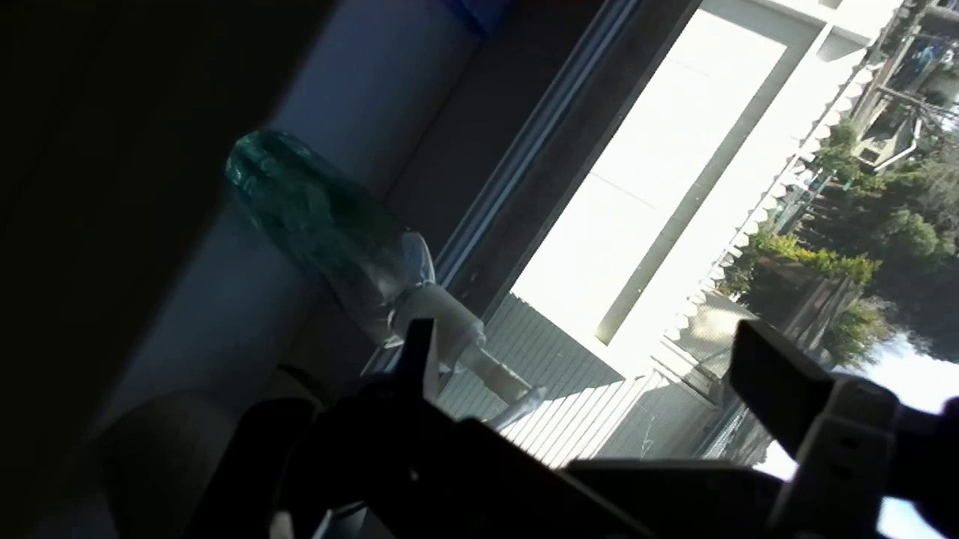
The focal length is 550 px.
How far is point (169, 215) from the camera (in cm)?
27.7
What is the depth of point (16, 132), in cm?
34.6
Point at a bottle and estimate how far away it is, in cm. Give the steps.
Location: (334, 230)
Endpoints: (348, 314), (422, 238)
Span in pixels = √((422 - 348)² + (314 - 238)²) = 106 px
True span ≈ 4.4 cm
Depth = focal length × true span / span in pixels = 550 × 4.4 / 106 = 22.8 cm
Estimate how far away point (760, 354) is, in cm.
14.5
